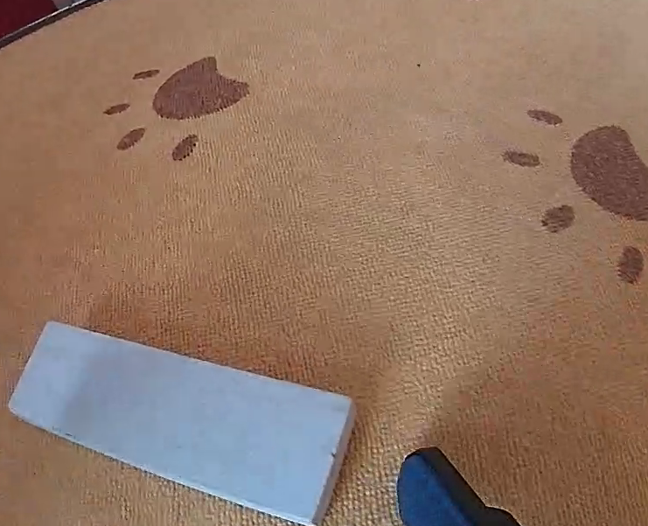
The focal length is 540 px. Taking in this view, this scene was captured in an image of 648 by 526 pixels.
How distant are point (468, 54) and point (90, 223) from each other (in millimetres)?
161

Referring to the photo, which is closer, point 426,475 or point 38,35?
point 426,475

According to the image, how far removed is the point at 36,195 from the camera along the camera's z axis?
0.639ft

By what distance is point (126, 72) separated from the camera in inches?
9.14

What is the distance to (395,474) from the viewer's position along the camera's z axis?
0.397 feet

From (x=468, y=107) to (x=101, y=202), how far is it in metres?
0.139

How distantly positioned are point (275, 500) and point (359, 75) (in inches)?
6.19

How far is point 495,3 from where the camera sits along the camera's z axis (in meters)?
0.222

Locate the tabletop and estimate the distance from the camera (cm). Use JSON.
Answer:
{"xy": [397, 171], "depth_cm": 17.2}

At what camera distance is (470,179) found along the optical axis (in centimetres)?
16.7

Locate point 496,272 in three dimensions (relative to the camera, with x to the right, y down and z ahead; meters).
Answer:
(0.049, 0.002, 0.148)

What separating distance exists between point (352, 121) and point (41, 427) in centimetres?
14.3

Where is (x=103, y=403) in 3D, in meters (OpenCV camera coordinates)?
(-0.054, 0.036, 0.124)

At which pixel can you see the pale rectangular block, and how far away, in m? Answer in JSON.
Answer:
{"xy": [187, 420], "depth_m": 0.119}

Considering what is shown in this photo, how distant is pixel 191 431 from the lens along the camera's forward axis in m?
0.118

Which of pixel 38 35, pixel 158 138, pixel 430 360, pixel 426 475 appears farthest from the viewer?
pixel 38 35

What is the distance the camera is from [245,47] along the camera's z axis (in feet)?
0.741

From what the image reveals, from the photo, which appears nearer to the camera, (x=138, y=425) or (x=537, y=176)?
(x=138, y=425)

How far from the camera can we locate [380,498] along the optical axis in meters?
0.118
